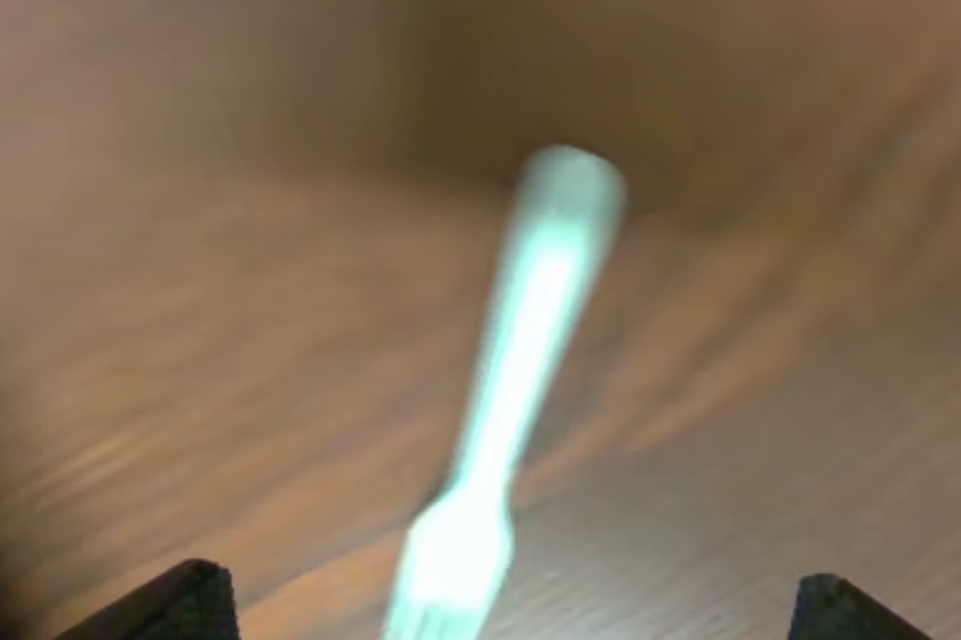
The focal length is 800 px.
Say whether the handle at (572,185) is left of the gripper.
Options: Yes | No

No

how far in front of the tool tip is the handle, along the approach
Options: 169 mm | 348 mm | 719 mm | 1483 mm

169 mm

up or down, gripper frame, gripper line to the handle, how far

Up by 12 mm.

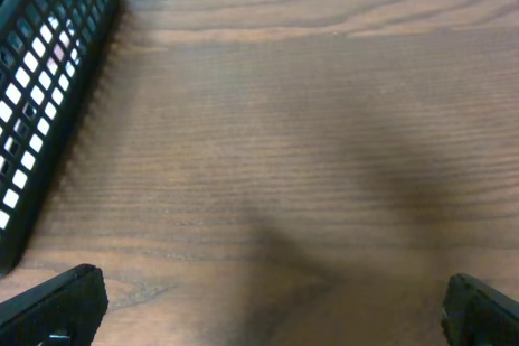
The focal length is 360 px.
Say whether the black basket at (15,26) is left of the gripper.
Options: Yes | No

Yes

how far in front of the tool tip is the black basket, along the approach
Options: 239 mm | 429 mm | 133 mm | 770 mm

133 mm

up or down, gripper frame, gripper line to the black basket, how far
Options: up by 59 mm | down by 59 mm

up by 59 mm

